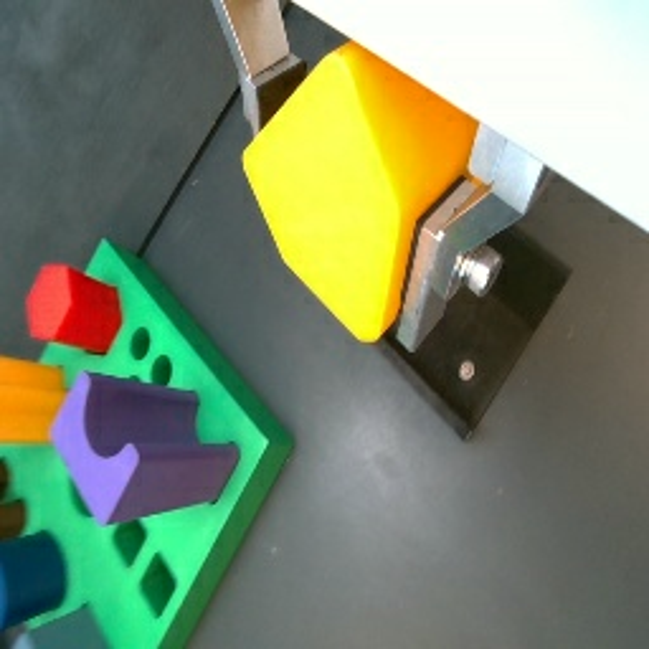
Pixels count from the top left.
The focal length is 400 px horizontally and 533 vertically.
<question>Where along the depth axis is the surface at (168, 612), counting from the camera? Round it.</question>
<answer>0.29 m.</answer>
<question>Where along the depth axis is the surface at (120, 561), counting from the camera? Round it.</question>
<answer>0.31 m.</answer>
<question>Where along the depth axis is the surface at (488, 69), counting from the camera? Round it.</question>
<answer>0.07 m.</answer>
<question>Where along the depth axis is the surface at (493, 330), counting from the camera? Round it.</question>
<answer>0.29 m.</answer>
